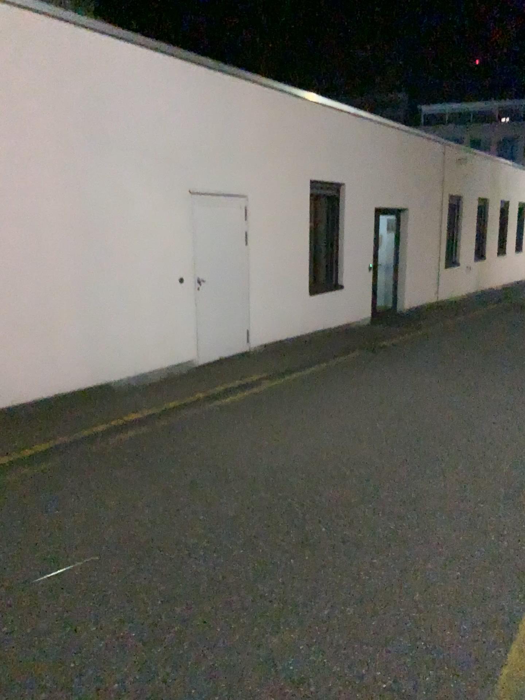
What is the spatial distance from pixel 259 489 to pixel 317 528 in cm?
60

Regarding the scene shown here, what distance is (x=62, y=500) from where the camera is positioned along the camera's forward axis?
11.7 feet

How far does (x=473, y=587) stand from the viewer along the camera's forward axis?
2.61 meters

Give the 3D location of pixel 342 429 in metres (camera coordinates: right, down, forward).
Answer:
(0.66, 0.71, 4.80)

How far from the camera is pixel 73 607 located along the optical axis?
98.6 inches

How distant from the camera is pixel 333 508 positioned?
3.40 m

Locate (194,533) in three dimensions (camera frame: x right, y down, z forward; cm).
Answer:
(-36, 102, 313)

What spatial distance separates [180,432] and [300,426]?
1.00 m

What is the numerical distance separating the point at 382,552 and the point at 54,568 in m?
1.60

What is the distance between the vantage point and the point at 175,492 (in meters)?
3.65

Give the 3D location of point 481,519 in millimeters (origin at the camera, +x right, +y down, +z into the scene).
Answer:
(1226, 988, 3258)

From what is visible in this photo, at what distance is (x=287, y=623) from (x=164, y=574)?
67 cm

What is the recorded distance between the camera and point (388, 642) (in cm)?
226

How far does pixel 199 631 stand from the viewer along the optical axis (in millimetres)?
2326

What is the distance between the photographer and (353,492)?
3.63 m

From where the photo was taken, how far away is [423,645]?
224cm
